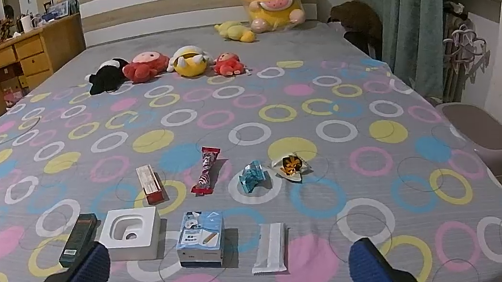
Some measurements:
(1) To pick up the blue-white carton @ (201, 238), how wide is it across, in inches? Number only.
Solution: 2.6
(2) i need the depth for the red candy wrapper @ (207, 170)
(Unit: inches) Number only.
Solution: 22.9
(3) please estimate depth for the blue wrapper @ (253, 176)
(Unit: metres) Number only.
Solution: 0.553
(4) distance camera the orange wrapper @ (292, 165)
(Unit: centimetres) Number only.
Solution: 57.6
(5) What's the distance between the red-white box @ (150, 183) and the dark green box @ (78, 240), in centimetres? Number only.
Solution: 18.1
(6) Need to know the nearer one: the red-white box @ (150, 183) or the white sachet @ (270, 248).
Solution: white sachet
